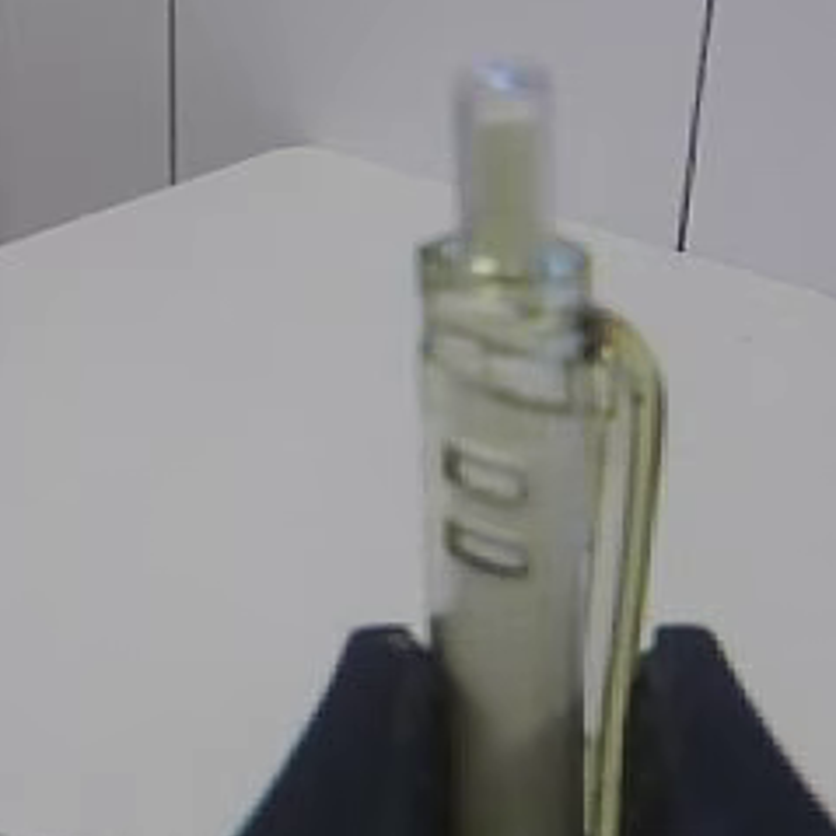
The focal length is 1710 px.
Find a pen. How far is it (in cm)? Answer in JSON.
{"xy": [540, 390], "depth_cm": 10.3}
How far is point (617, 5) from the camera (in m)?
1.010
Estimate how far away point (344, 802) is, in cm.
9.1
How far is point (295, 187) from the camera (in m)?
1.107
